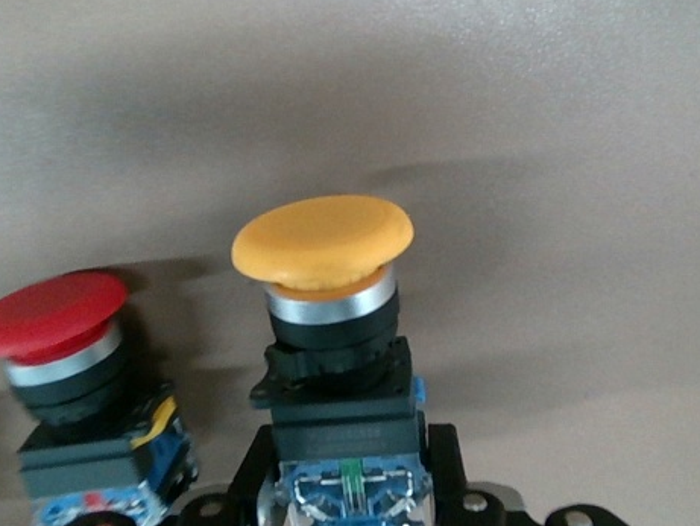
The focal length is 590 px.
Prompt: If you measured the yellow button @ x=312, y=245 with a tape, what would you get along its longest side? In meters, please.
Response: 0.040

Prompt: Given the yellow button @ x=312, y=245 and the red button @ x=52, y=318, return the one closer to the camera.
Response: yellow button

